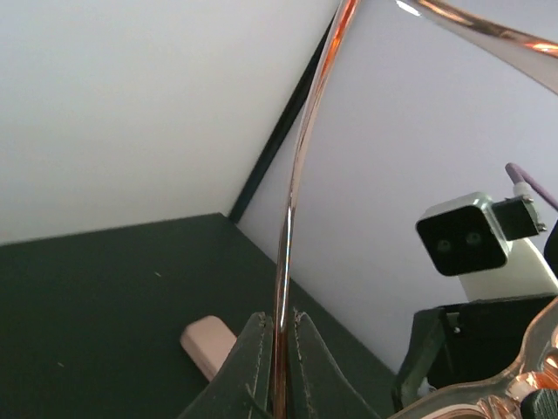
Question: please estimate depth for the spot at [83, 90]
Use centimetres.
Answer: 47.7

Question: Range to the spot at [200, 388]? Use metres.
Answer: 0.487

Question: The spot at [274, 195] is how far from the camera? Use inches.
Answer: 36.6

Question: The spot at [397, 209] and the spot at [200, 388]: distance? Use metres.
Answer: 0.535

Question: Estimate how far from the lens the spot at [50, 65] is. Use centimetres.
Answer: 42.8

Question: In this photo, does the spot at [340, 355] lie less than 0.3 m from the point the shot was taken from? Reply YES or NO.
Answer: NO

